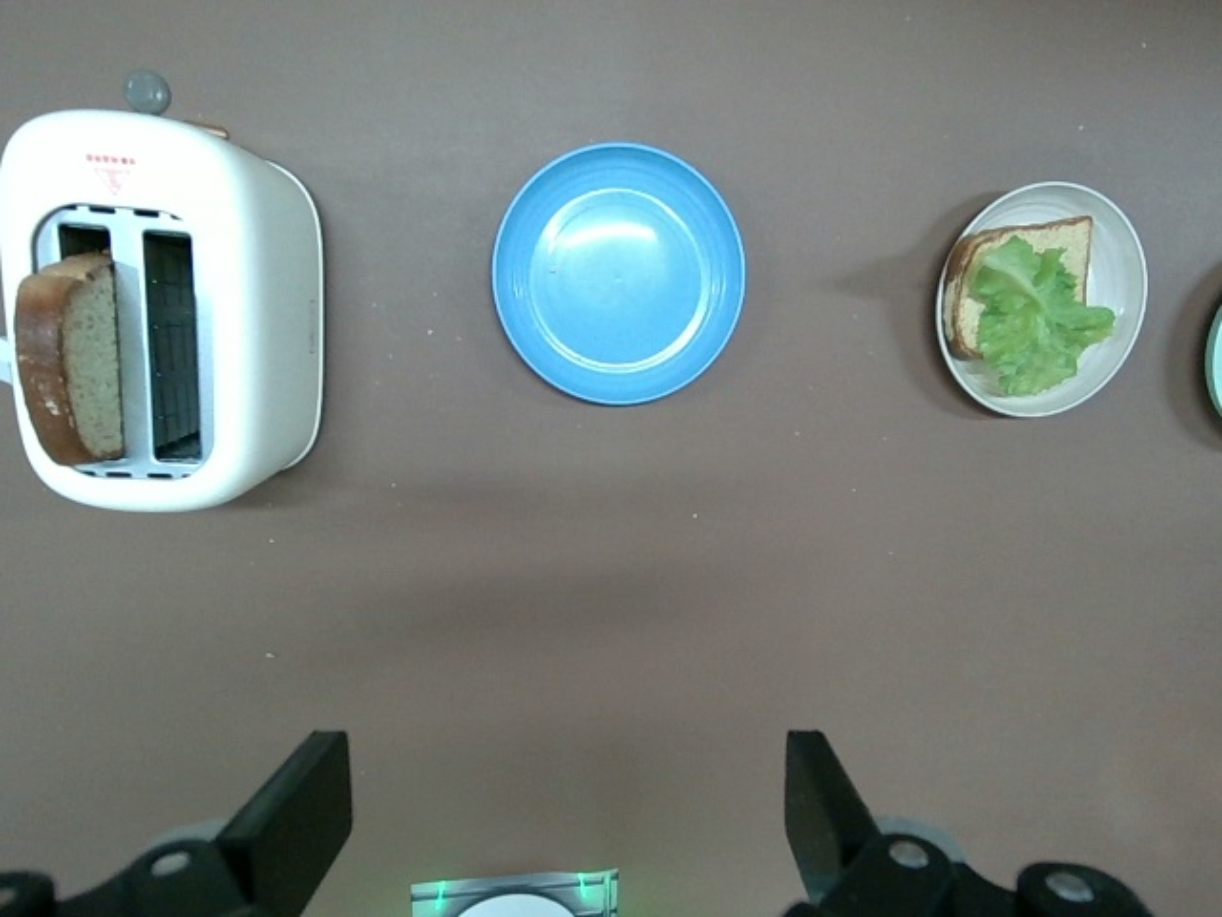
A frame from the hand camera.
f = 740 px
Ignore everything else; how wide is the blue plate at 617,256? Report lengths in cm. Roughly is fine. Roughly 20 cm
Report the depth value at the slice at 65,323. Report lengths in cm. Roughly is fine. Roughly 36 cm
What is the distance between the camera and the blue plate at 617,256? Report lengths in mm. Roughly 589 mm
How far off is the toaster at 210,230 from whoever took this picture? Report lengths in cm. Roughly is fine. Roughly 41 cm
